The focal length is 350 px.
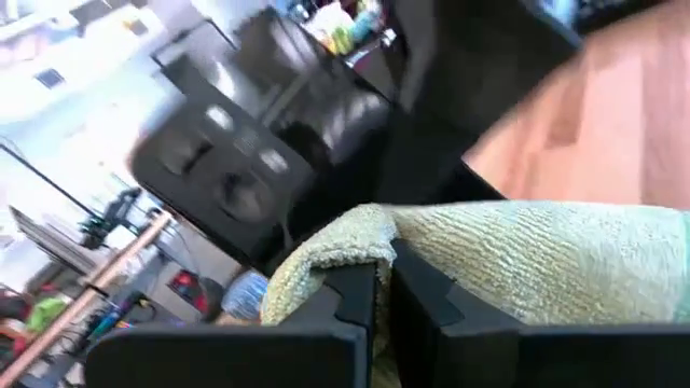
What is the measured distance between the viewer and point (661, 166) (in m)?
0.25

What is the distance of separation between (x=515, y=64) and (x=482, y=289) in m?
0.07

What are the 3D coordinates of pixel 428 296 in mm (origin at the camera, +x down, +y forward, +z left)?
(19, 68, -16)

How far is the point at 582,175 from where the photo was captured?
29.5 centimetres

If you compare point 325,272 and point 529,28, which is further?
point 529,28

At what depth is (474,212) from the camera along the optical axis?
0.10 metres

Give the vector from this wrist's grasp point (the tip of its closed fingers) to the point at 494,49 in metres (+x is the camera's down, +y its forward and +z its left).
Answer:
(-0.067, 0.003, -0.037)

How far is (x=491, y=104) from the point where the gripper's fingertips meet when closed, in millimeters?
63

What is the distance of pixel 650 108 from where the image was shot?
11.81 inches

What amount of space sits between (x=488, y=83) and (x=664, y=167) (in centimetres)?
22.9

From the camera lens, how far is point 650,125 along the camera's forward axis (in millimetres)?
287

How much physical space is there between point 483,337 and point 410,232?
0.187 ft

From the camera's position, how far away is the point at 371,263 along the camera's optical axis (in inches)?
3.33

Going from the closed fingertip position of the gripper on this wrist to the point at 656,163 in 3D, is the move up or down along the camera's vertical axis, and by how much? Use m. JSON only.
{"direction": "up", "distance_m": 0.045}

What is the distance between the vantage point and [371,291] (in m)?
0.07

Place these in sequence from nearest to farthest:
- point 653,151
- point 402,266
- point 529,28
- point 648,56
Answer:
point 402,266, point 529,28, point 653,151, point 648,56

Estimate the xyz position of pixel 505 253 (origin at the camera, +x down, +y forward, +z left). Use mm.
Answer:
(15, 93, -42)

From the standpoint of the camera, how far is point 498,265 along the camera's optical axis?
0.305 feet

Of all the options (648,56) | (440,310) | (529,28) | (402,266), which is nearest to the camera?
(440,310)

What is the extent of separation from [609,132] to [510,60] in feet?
0.89

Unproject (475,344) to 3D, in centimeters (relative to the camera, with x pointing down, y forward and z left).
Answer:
(1.9, 4.4, -1.6)

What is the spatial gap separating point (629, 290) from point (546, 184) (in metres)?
0.25

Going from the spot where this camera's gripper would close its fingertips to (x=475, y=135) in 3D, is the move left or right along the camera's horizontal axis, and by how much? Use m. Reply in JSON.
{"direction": "right", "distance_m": 0.032}

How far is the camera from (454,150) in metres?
0.11

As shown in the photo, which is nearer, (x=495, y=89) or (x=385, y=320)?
(x=385, y=320)

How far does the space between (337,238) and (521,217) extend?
0.05 m
